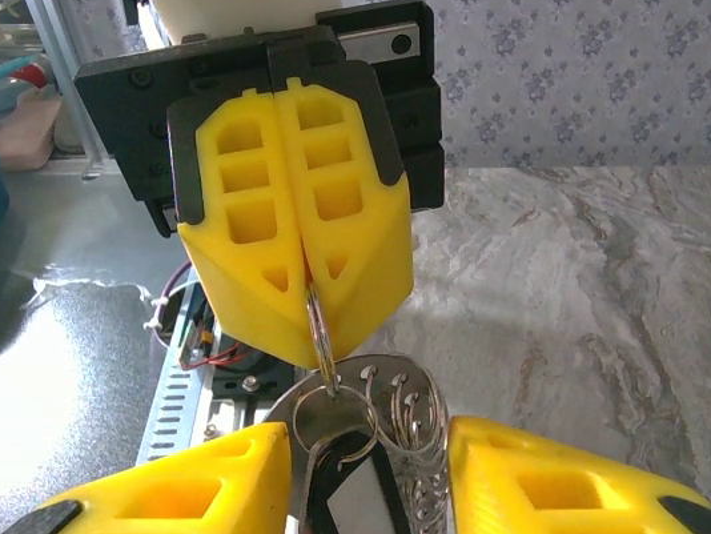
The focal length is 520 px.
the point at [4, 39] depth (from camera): 0.993 metres
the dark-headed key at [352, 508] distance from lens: 0.109 metres
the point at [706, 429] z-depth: 0.430 metres
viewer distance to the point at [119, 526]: 0.062 metres
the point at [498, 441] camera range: 0.083 metres
